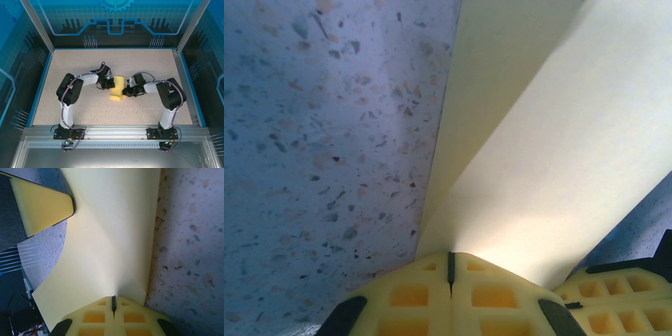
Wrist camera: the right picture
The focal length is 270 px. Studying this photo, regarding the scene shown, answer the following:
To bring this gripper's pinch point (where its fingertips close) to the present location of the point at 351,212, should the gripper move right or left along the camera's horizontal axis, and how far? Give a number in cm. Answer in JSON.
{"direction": "left", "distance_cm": 2.6}

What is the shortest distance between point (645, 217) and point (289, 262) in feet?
0.734

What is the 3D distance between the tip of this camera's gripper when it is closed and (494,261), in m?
0.021

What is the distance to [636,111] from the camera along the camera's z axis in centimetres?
10.4

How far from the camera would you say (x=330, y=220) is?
0.067 meters

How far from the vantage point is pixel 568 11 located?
7.4 cm

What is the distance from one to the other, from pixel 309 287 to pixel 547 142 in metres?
0.081

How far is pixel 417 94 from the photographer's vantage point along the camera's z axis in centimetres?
6.9

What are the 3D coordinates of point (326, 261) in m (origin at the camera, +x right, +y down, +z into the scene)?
(-0.031, 0.024, 0.070)

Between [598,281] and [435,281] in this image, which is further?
[598,281]

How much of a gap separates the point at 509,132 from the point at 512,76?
0.016 m

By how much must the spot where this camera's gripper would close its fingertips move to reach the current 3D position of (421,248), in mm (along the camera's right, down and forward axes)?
(-10, -9, -7)

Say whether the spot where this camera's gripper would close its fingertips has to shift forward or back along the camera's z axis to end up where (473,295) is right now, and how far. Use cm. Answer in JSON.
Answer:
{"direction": "back", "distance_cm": 2.7}

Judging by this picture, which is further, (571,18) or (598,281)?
(598,281)

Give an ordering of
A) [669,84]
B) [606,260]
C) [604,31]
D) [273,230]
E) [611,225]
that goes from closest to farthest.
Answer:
[273,230] < [604,31] < [669,84] < [611,225] < [606,260]

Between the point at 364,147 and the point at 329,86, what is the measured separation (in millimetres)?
16

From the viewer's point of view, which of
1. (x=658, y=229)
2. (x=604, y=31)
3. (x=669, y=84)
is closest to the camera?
(x=604, y=31)

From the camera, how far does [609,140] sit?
0.105 m

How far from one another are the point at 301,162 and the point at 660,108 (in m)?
0.131

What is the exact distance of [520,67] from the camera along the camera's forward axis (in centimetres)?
7.5

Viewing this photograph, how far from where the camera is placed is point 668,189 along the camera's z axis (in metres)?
0.205

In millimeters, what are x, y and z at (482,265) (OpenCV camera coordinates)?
(10, 28, 79)

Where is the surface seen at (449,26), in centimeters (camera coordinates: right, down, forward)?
(0.0, -3.6, 6.8)

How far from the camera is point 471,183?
0.084m

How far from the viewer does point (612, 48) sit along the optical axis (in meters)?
0.085

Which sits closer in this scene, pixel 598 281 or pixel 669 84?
pixel 669 84

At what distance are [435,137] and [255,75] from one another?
0.042 m
